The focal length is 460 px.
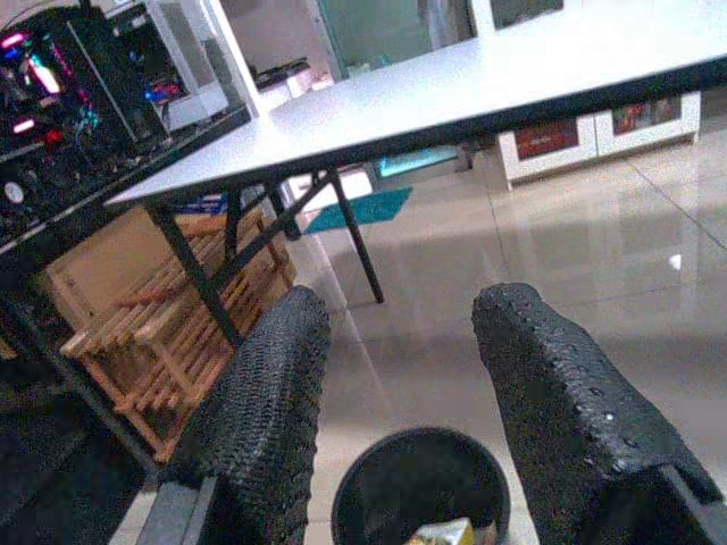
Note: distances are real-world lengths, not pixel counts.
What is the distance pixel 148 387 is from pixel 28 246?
411 millimetres

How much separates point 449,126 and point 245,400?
0.520 m

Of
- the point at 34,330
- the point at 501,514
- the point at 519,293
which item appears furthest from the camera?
the point at 34,330

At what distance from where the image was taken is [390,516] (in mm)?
799

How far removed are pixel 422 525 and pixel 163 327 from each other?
0.681 metres

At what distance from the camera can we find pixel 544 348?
0.235 feet

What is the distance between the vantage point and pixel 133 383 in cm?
112.3

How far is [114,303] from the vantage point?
115.8 centimetres

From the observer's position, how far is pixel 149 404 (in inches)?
45.01

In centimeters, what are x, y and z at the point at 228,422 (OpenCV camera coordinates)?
(-1.9, 2.0, 6.3)

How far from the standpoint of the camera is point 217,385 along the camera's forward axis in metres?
0.070

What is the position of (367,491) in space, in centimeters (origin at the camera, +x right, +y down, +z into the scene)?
(0.0, 37.2, 78.2)

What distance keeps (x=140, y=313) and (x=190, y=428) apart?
3.795 feet

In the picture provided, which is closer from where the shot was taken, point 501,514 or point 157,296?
point 501,514

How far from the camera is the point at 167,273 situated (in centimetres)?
125.0

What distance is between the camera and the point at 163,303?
1.111 m

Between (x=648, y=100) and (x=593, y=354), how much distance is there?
504 mm

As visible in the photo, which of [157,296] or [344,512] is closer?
[344,512]

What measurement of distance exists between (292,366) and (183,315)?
115.3cm

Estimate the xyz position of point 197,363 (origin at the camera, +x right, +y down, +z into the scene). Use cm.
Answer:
(-42.3, 22.6, 114.1)

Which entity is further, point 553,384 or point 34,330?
point 34,330

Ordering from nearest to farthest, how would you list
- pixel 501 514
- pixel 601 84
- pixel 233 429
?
pixel 233 429, pixel 601 84, pixel 501 514

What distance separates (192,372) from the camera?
44.41 inches
